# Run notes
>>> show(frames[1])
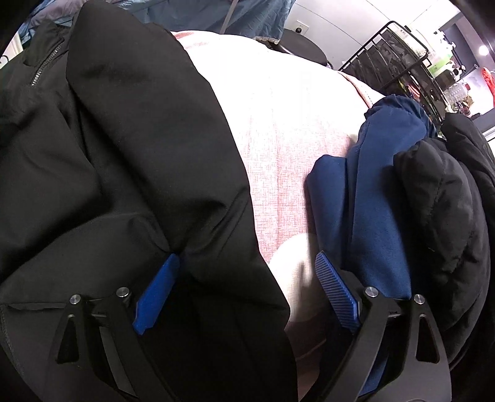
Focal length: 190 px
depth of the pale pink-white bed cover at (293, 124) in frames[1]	16.4 cm
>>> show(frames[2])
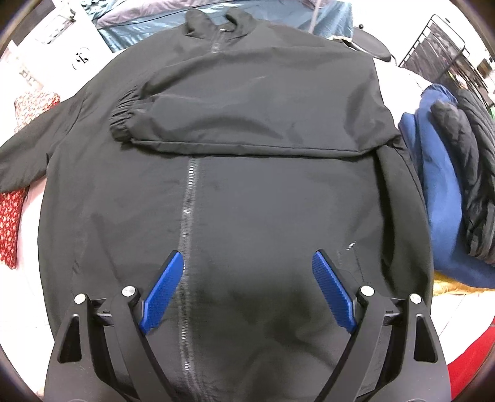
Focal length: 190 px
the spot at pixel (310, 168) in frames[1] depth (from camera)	15.5 cm
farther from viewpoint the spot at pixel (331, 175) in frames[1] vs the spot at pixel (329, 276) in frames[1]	The spot at pixel (331, 175) in frames[1]
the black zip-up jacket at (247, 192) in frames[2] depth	21.1 cm
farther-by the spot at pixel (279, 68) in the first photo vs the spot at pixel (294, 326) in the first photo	6.4 cm
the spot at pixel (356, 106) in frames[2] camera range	21.9 cm
